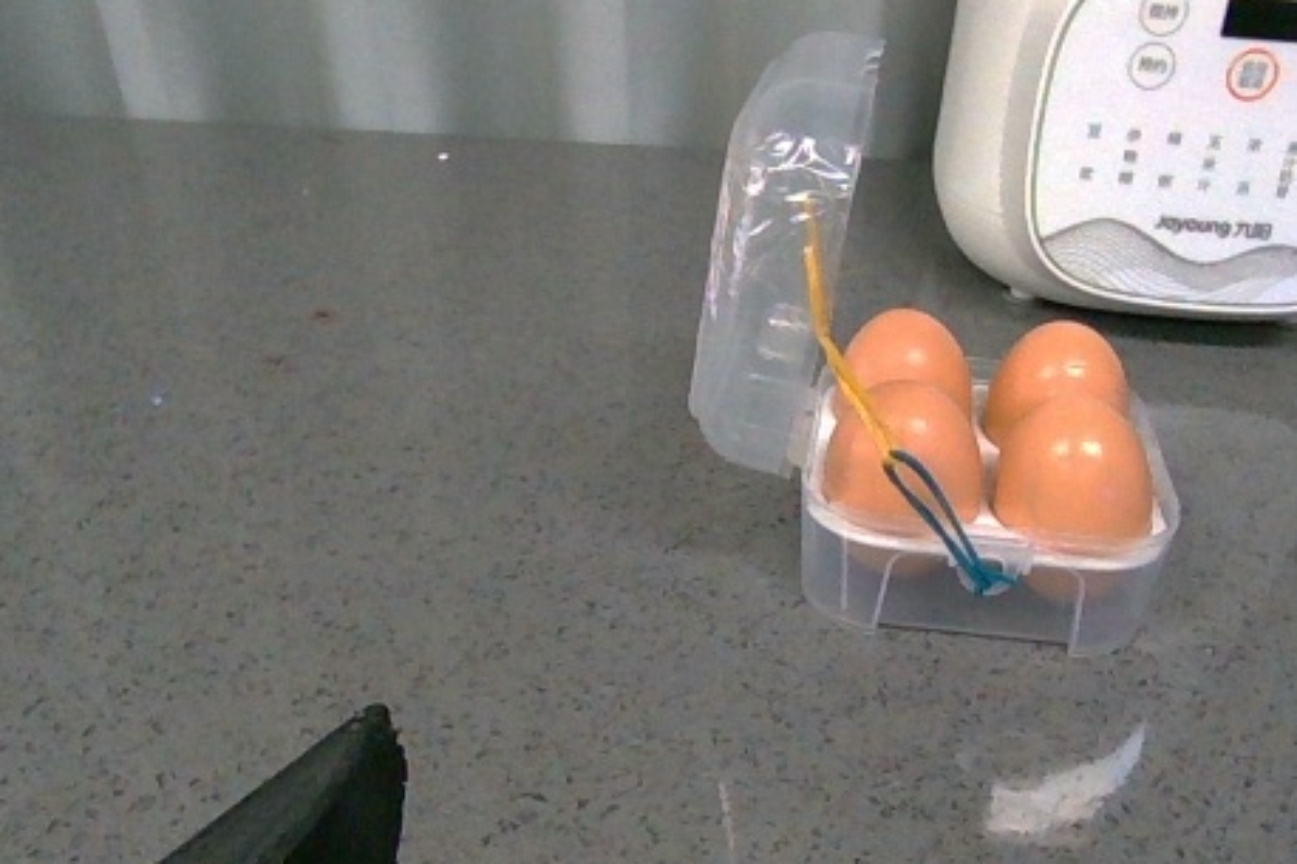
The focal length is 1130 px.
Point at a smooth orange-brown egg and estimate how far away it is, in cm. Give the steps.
Location: (1060, 355)
Edges: (989, 391), (1118, 358)
Apparent span = √((1118 - 989)² + (391 - 358)²) = 133 px
Actual span ≈ 3.8 cm
Depth = focal length · actual span / apparent span = 1130 · 3.8 / 133 = 32.3 cm
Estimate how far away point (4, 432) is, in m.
0.385
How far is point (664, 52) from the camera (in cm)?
69.5
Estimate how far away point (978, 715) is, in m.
0.285
